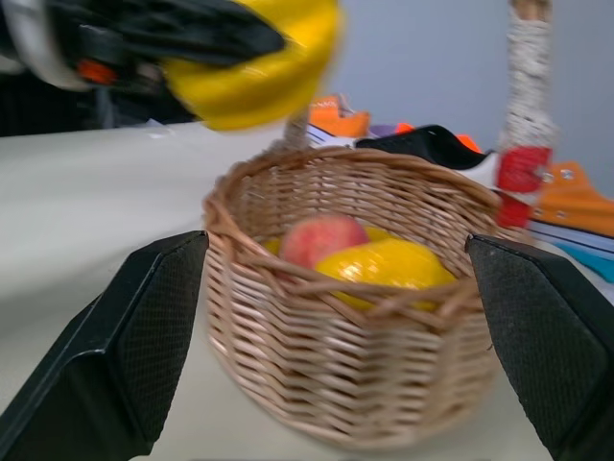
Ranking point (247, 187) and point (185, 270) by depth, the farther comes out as point (247, 187).
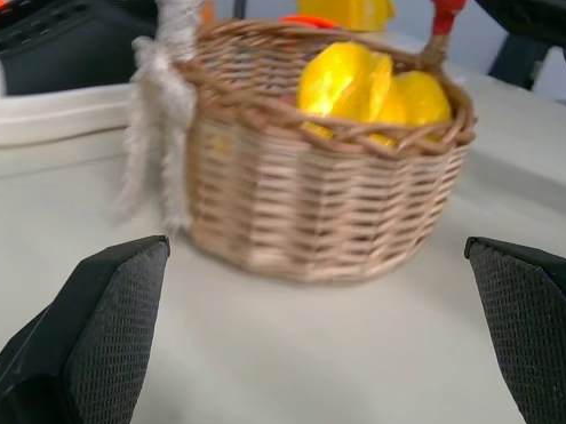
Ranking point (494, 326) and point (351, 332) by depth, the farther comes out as point (351, 332).
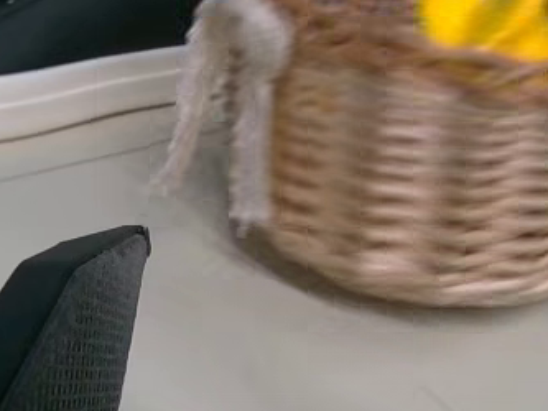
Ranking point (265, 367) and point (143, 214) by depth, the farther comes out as point (143, 214).
